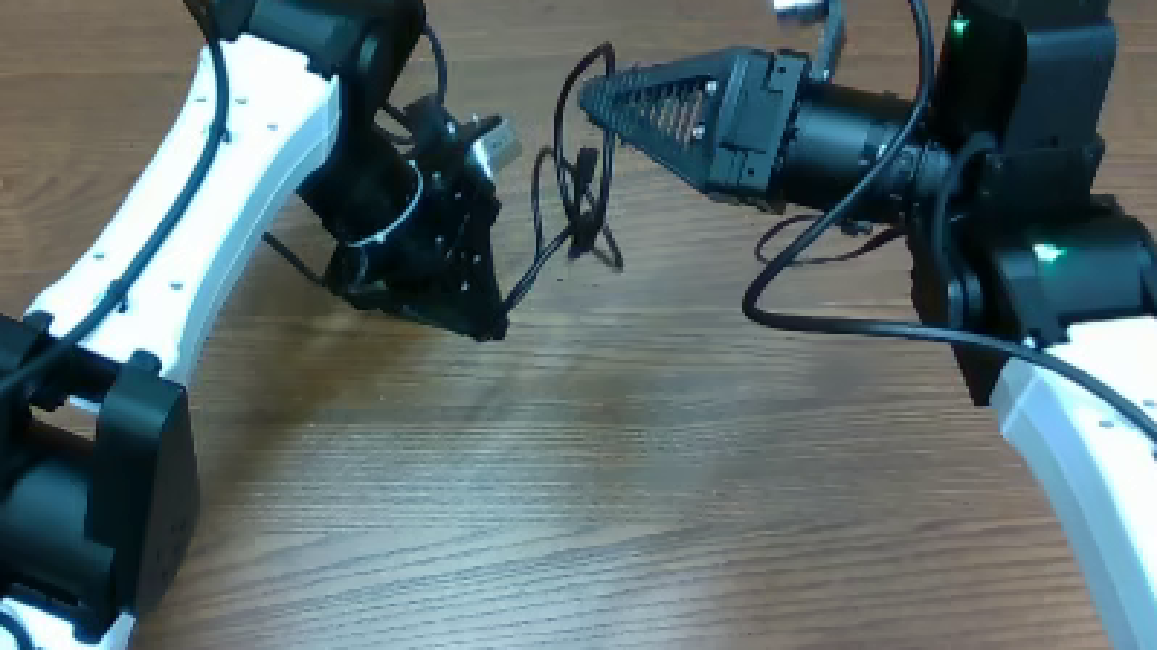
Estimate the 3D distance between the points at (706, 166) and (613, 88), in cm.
6.6
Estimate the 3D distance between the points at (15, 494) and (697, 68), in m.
0.363
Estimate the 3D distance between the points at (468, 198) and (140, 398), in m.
0.281
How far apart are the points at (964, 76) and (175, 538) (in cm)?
37.8
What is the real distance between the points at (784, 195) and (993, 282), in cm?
12.0
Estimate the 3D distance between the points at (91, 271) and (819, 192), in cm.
32.6
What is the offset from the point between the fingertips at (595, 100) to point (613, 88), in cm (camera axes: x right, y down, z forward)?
0.7, -0.4, -0.9
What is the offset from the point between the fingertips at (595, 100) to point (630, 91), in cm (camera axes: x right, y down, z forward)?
1.5, -0.2, -1.4
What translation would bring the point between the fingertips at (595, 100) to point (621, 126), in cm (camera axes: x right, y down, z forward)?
1.1, 1.5, -1.1
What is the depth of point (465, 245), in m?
0.705
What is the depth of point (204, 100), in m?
0.577
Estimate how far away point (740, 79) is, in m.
0.610
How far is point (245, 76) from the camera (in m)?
0.583
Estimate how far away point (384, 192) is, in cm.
70.2
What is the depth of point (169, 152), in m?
0.561
